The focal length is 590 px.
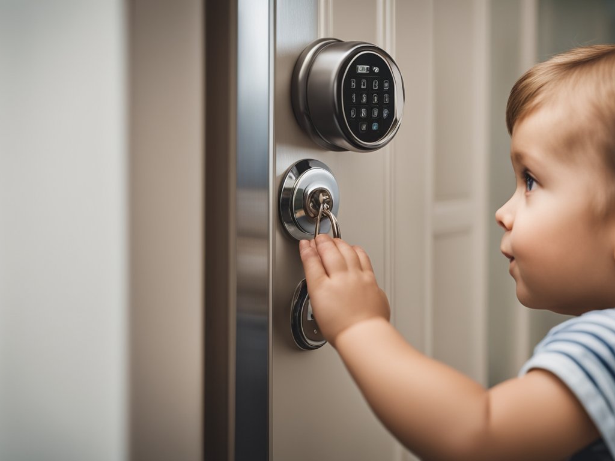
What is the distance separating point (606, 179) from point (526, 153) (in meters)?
0.07

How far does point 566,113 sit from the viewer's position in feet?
1.66

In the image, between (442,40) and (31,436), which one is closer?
(31,436)

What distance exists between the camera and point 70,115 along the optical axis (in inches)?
18.0

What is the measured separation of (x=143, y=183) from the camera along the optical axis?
457mm

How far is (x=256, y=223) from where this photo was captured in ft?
1.63

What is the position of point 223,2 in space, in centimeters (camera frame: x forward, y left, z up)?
(50, 7, 19)

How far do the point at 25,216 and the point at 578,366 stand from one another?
1.45 ft

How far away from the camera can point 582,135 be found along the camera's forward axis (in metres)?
0.50

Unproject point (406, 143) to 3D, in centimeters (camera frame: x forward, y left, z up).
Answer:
(65, -11, 10)

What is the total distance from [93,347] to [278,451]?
180 mm

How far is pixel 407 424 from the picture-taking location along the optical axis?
44 cm

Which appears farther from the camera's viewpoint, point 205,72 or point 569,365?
point 205,72

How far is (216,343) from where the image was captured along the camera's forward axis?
53 centimetres

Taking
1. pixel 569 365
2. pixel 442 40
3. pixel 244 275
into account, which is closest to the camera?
pixel 569 365

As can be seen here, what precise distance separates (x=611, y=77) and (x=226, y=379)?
0.42 meters

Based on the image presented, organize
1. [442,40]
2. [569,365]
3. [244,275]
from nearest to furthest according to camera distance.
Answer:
[569,365] → [244,275] → [442,40]

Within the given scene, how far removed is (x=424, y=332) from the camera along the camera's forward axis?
0.71 metres

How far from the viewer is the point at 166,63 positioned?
47cm

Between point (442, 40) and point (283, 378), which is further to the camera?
point (442, 40)

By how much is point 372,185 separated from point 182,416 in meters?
0.28

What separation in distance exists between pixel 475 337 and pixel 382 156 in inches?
14.6

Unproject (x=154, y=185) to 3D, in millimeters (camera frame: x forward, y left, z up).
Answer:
(464, 120, 35)
